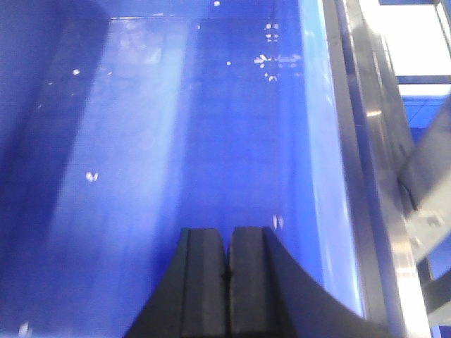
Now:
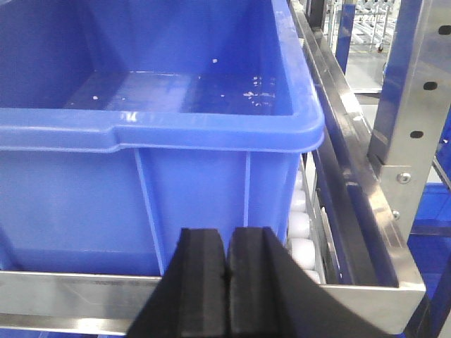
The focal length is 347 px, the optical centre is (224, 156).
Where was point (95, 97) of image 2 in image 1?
[76, 71]
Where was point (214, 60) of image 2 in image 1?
[216, 3]
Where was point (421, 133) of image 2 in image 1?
out of view
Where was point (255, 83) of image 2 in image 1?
[268, 36]
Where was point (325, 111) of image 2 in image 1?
[351, 88]
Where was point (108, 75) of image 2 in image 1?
[85, 28]
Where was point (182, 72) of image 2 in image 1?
[176, 17]
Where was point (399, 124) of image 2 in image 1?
[444, 185]
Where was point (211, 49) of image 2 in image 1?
out of view
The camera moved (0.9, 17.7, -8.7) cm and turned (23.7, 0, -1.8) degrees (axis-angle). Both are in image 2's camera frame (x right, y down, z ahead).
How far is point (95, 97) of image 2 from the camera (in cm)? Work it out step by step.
Match in image 1: (76, 71)
Lens distortion: small
Without the rotation = (76, 71) rotated by (-23.7, 0, 1.8) degrees = (79, 212)
Shift in y = 212 - 97 = 115 px
Pixels from centre = 212 - 156 = 56 px
Depth = (focal length × move down - pixels from centre × move ahead) / shift = (347 × 17.7 - 56 × (-8.7)) / 115 = (6141.9 - (-487.2)) / 115 = 6629.1 / 115 = 57.6 cm
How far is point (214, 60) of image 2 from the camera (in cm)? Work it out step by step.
Match in image 1: (216, 3)
Lens distortion: small
Without the rotation = (216, 3) rotated by (-23.7, 0, 1.8) degrees = (219, 155)
Shift in y = 155 - 60 = 95 px
Pixels from centre = 155 - 156 = -1 px
Depth = (focal length × move down - pixels from centre × move ahead) / shift = (347 × 17.7 - (-1) × (-8.7)) / 95 = (6141.9 - 8.7) / 95 = 6133.2 / 95 = 64.6 cm
